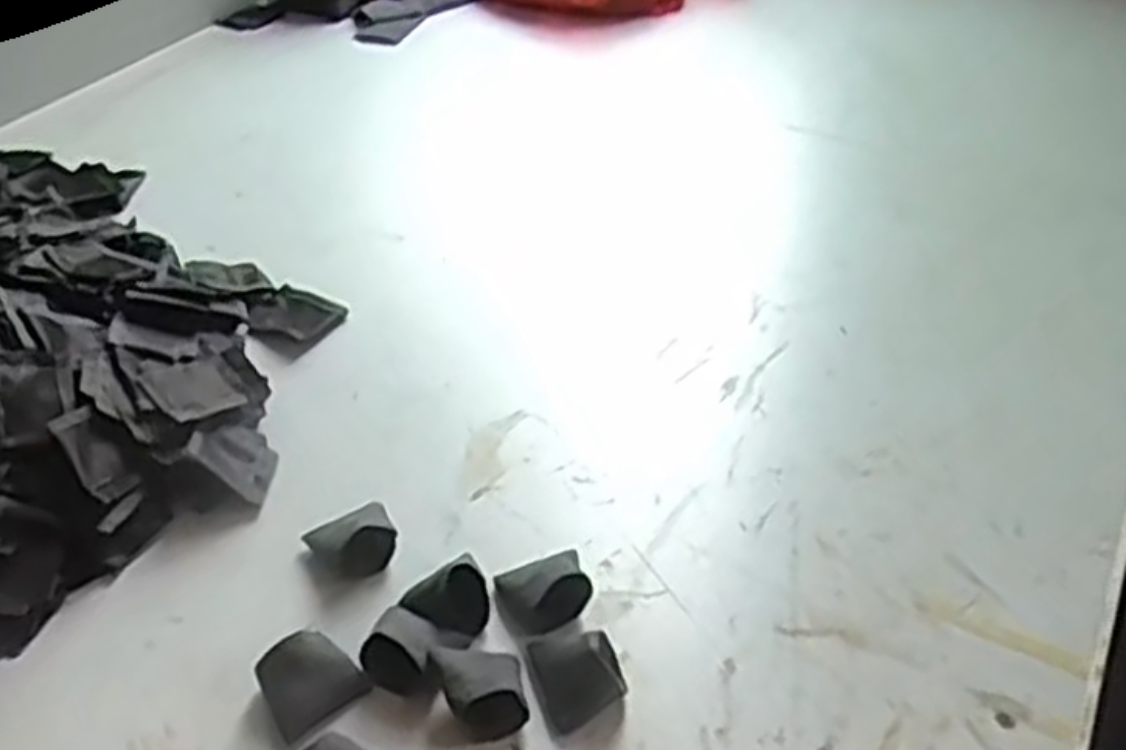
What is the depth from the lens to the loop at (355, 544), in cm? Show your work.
Edges: (315, 557), (392, 522)
True size across the view ~ 4.2 cm
Size in the image = sqrt((392 - 315)**2 + (557 - 522)**2) = 85 px
Focal length ~ 1090 px
Depth = focal length * true size / size in the image = 1090 * 4.2 / 85 = 53.9 cm
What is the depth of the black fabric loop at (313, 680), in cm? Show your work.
Edges: (278, 733), (366, 674)
True size across the view ~ 4.5 cm
Size in the image = sqrt((366 - 278)**2 + (733 - 674)**2) = 106 px
Depth = focal length * true size / size in the image = 1090 * 4.5 / 106 = 46.3 cm
